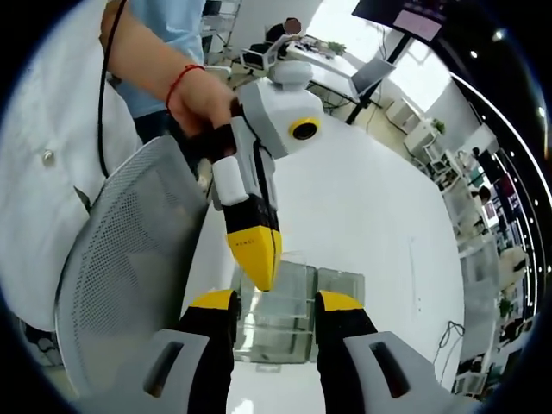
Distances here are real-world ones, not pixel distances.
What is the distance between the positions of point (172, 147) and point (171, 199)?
79mm

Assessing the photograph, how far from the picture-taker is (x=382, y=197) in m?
0.513

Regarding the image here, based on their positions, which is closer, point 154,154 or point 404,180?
point 154,154

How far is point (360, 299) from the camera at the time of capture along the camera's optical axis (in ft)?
0.960

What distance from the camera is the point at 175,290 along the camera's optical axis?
0.874 ft

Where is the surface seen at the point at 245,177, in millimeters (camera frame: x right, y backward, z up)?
(-21, -120, 23)

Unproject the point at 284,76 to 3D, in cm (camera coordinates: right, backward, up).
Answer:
(0.6, -12.0, 11.0)

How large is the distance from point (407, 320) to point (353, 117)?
0.931 meters

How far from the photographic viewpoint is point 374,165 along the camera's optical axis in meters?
0.592

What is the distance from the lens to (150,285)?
0.712 feet

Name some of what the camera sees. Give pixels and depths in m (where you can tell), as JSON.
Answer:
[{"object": "box", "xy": [337, 284], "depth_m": 0.298}, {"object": "grey mesh chair", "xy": [129, 258]}]

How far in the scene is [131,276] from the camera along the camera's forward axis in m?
0.187

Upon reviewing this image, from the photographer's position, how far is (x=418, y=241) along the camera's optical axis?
0.484 metres

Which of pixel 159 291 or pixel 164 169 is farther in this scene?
pixel 159 291

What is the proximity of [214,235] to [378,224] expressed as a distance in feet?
1.349

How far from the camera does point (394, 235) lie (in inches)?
17.78

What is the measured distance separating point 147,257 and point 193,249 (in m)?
0.107

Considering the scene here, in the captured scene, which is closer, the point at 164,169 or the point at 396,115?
the point at 164,169
